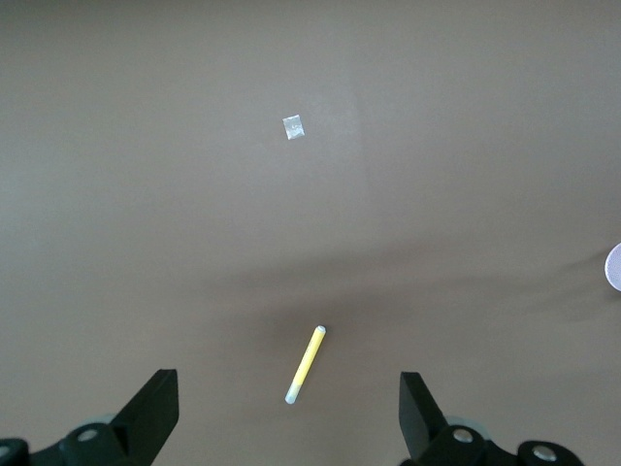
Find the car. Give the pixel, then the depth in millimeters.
No car in view, so I can't say.
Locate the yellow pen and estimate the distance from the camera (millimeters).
(306, 364), 572 millimetres
